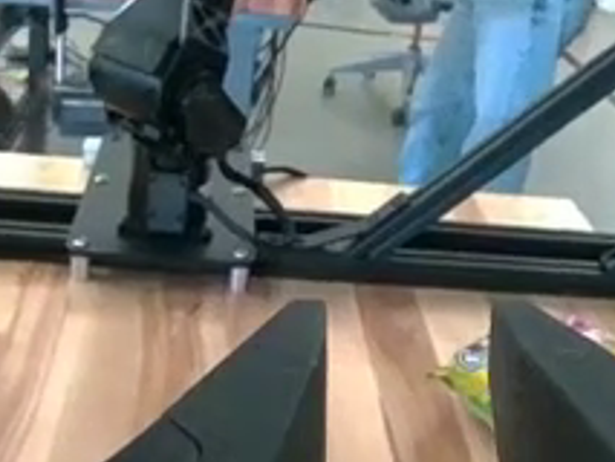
I want the one farther from the camera, the surface at (4, 402) or the surface at (547, 267).
the surface at (547, 267)

I'd like the distance from the camera to the surface at (298, 105). Use m.
3.571 metres

how far between the surface at (420, 347) and the surface at (4, 402)
Use m.
0.253 metres

